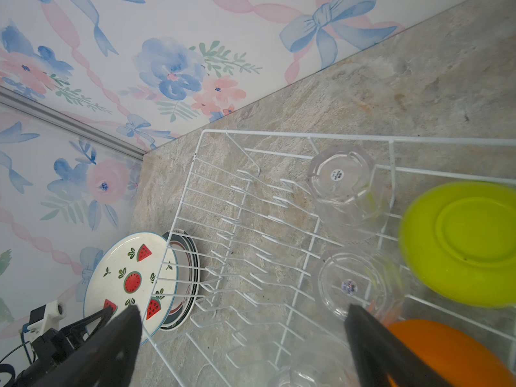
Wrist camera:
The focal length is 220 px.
If the orange bowl seen at (x=454, y=355) stays put, which way does the dish rack seen at (x=246, y=214) go to reach it, right or left?

right

Determine whether the fruit-printed plate seen at (x=123, y=278) lies to the right or left of the gripper in image coordinates.

left

Quick one: in the image, is the lime-green bowl seen at (x=482, y=246) right of the fruit-printed plate seen at (x=123, y=278) or left of it?

right

